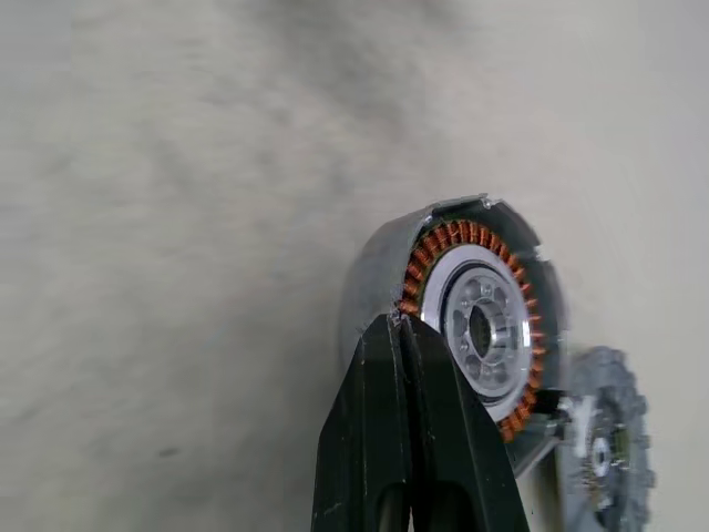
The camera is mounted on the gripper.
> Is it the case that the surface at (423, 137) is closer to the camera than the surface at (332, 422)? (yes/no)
No.
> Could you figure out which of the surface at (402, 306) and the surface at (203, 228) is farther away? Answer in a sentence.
The surface at (203, 228) is further away.
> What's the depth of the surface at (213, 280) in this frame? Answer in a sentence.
I'd estimate 5.1 inches.
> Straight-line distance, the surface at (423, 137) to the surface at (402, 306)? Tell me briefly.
About 4.5 inches.
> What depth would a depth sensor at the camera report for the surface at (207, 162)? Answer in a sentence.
The depth is 5.5 inches.
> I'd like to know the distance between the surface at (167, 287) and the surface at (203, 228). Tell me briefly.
About 0.8 inches, straight-line.
